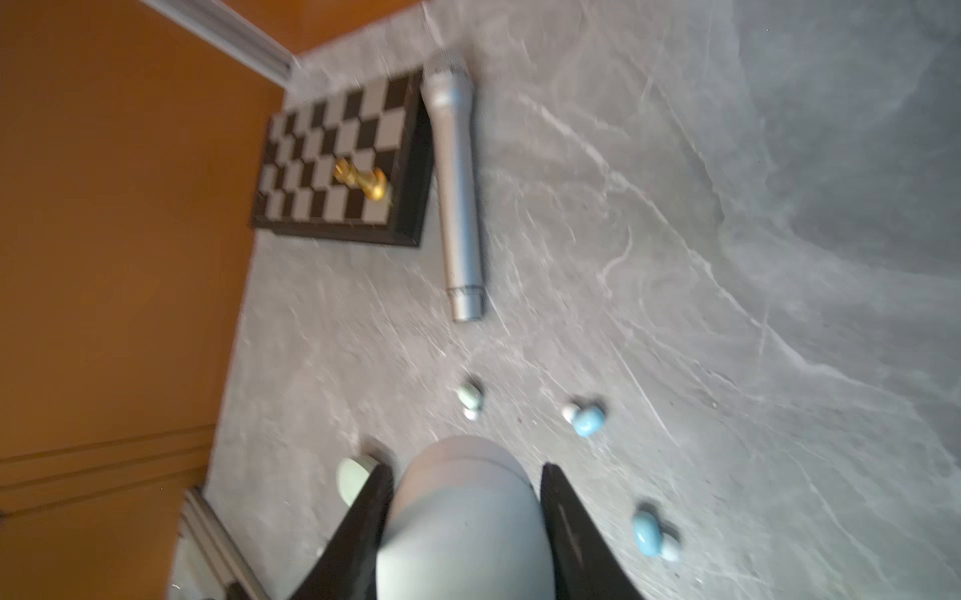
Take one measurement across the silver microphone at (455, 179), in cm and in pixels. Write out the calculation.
Physical size ≈ 22.7 cm
Endpoints: (443, 49), (468, 320)
Size in the image = √((468 - 443)² + (320 - 49)²) = 272 px
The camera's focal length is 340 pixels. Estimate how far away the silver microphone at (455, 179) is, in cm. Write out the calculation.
Distance = focal length · physical size / size in the image = 340 · 22.7 / 272 = 28.4 cm
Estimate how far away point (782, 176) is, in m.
0.192
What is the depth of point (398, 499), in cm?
7.9
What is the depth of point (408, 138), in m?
0.320
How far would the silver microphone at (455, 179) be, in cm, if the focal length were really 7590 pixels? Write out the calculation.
Distance = focal length · physical size / size in the image = 7590 · 22.7 / 272 = 633.4 cm
